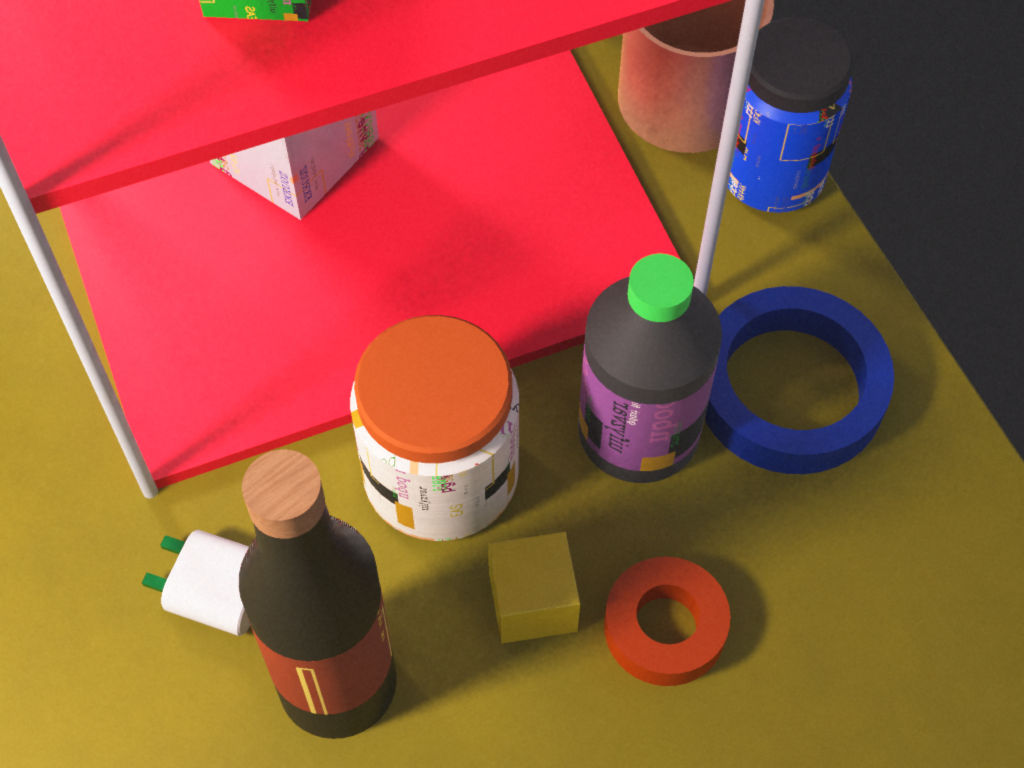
What's nearer the camera in this picture, the bottle at (314, 602) or the jar at (436, 427)?
the bottle
What's nearer the camera in this picture, the point at (795, 189) or the point at (929, 291)?
the point at (795, 189)
What's the depth to the point at (810, 253)?
951 millimeters
Estimate the camera's range to the point at (14, 247).
952 millimeters
How far off is the point at (810, 531) from whoever took this picture?
866 millimeters
What distance separates the jar at (436, 427) from the bottle at (314, 602)?
133 millimeters
How far does the camera sit from the point at (574, 160)?
970 millimeters
